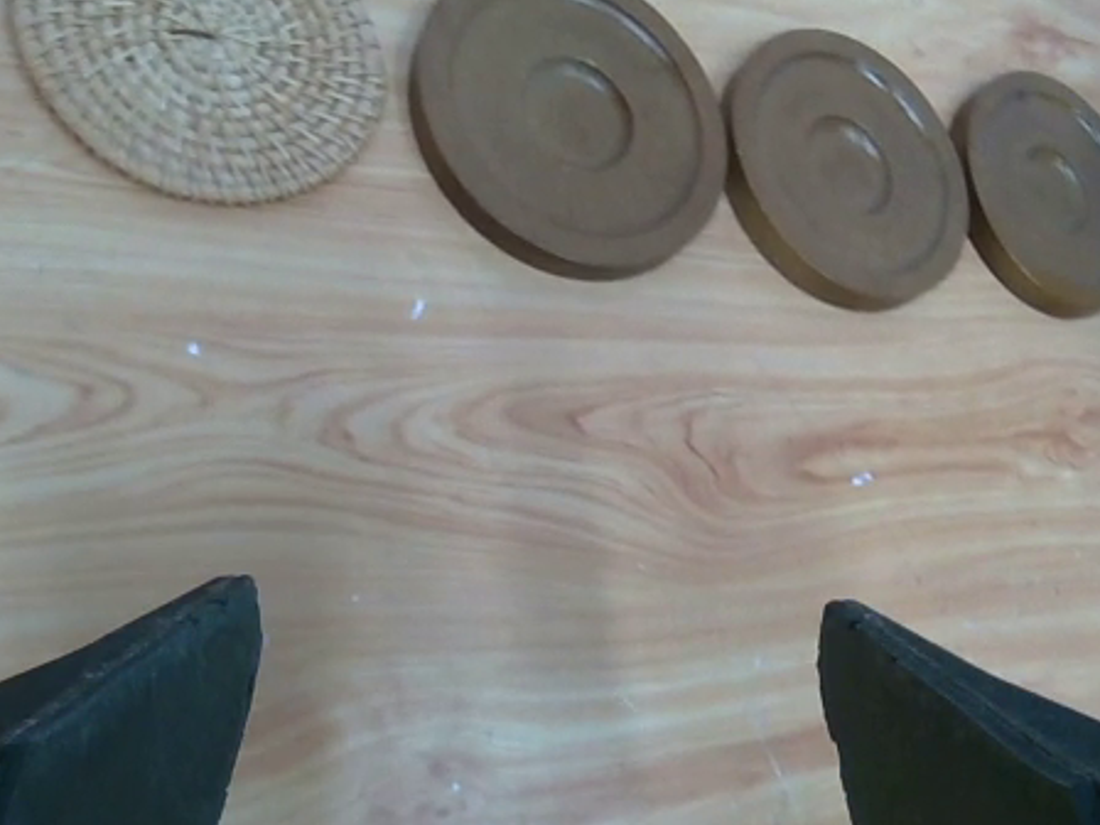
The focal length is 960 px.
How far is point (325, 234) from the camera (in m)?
0.27
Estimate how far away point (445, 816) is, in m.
0.25
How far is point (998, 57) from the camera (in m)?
0.42
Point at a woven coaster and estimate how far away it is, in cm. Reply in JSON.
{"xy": [195, 38], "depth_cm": 26.3}
